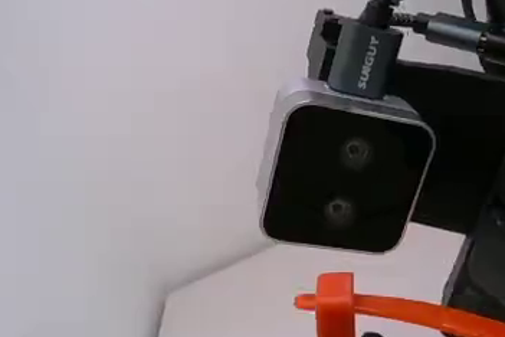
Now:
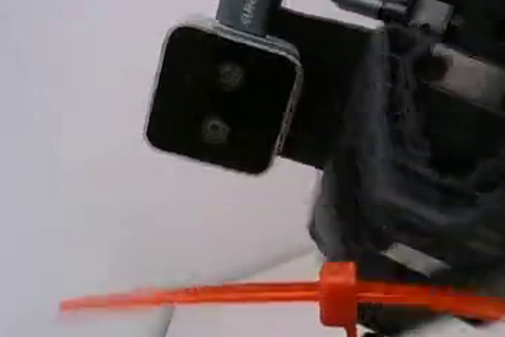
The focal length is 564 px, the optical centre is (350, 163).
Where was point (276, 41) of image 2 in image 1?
moved
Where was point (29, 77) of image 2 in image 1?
[4, 70]
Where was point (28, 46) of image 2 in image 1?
[0, 39]
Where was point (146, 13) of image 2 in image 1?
[123, 0]
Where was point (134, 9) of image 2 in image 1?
out of view
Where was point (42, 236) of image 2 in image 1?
[33, 236]
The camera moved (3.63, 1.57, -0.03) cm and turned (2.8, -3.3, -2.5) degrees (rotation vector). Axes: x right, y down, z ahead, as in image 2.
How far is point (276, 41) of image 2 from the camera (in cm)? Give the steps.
In image 1: it moved, so can't triangulate
Depth by eye ≈ 17.4 cm
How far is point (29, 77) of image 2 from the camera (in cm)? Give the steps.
In image 1: (4, 70)
Lens distortion: too large to triangulate
Depth by eye ≈ 86.9 cm
